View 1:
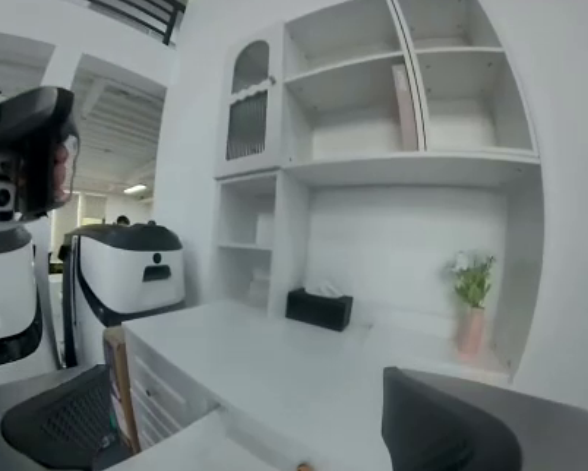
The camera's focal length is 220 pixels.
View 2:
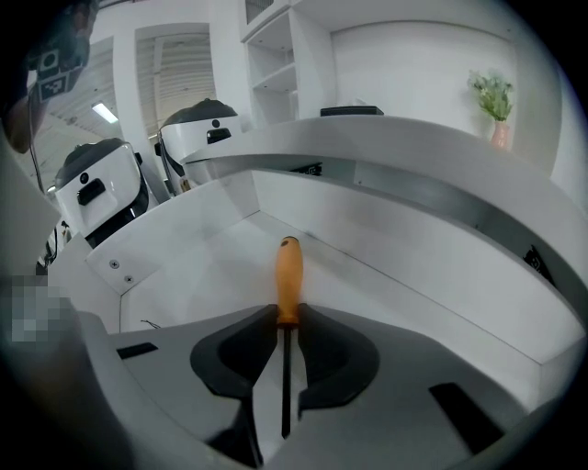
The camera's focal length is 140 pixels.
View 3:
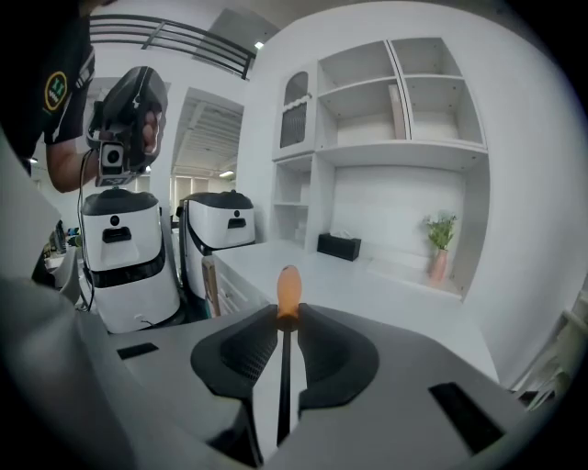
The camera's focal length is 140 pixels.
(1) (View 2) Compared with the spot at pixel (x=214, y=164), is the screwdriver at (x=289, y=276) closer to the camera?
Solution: Yep.
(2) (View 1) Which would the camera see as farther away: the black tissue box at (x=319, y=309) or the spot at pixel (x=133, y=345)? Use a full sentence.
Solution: Out of the black tissue box at (x=319, y=309) and the spot at pixel (x=133, y=345), the one further from the camera is the black tissue box at (x=319, y=309).
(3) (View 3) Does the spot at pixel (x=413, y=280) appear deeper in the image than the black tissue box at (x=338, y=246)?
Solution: Nope.
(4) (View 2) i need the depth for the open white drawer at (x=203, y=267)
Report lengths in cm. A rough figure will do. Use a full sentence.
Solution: From the lens, the open white drawer at (x=203, y=267) is about 16 centimetres away.
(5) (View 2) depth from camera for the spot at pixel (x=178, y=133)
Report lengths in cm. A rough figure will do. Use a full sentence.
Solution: The distance from the camera to the spot at pixel (x=178, y=133) comes out to 55 centimetres.
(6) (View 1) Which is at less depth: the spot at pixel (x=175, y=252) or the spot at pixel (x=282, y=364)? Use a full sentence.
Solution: Out of the spot at pixel (x=175, y=252) and the spot at pixel (x=282, y=364), closest to the camera is the spot at pixel (x=282, y=364).
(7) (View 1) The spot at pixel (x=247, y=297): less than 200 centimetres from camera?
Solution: Yep.
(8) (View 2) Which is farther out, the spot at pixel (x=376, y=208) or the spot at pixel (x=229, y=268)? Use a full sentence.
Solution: Of the spot at pixel (x=376, y=208) and the spot at pixel (x=229, y=268), the one sitting further away is the spot at pixel (x=229, y=268).
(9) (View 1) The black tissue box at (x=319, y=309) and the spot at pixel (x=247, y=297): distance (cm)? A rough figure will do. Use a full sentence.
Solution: Going straight from the black tissue box at (x=319, y=309) to the spot at pixel (x=247, y=297) covers 41 centimetres.
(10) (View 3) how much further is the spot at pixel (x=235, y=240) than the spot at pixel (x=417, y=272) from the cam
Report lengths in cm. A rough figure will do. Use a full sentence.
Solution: Relative to the spot at pixel (x=417, y=272), the spot at pixel (x=235, y=240) is further back by 55 centimetres.
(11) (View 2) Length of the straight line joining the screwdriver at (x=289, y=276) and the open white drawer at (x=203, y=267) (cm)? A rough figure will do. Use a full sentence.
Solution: The vector from the screwdriver at (x=289, y=276) to the open white drawer at (x=203, y=267) has a length of 11 centimetres.
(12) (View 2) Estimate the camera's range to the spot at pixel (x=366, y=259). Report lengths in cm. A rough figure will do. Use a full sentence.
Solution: The distance from the camera to the spot at pixel (x=366, y=259) comes out to 14 centimetres.
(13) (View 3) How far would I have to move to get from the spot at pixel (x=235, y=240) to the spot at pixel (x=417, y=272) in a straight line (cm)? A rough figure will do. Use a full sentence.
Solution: From the spot at pixel (x=235, y=240) to the spot at pixel (x=417, y=272) it is 115 centimetres.
